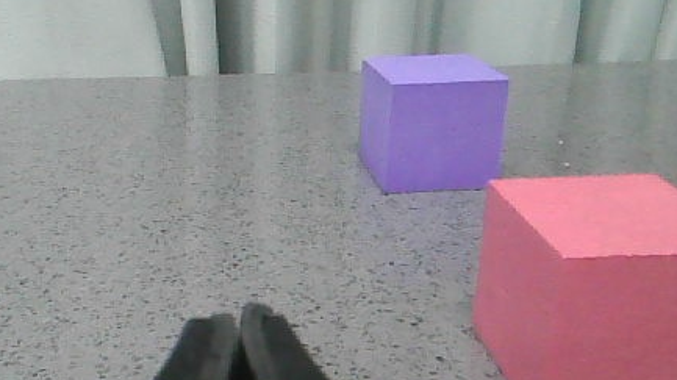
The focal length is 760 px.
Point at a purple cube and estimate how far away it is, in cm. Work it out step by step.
Location: (432, 107)
Edges: (361, 123), (504, 123)
Span in the image = 504 − 361 = 143 px
Real span ≈ 7.7 cm
Distance = focal length × real span / span in the image = 760 × 7.7 / 143 = 40.9 cm
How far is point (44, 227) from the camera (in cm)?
37.1
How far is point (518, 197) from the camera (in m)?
0.250
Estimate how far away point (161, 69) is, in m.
0.649
